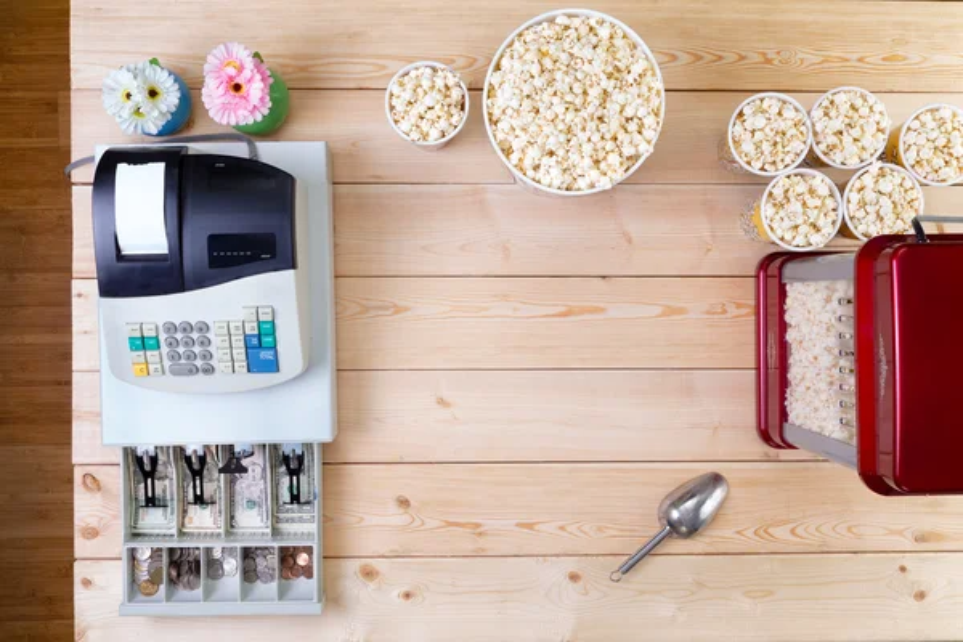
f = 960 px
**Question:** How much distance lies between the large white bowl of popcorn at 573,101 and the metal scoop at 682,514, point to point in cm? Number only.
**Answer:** 66

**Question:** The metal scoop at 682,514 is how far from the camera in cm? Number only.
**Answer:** 151

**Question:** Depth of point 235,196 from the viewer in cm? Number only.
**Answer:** 129

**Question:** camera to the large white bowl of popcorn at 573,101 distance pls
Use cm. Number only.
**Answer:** 135

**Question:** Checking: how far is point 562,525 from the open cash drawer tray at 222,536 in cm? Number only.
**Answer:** 53

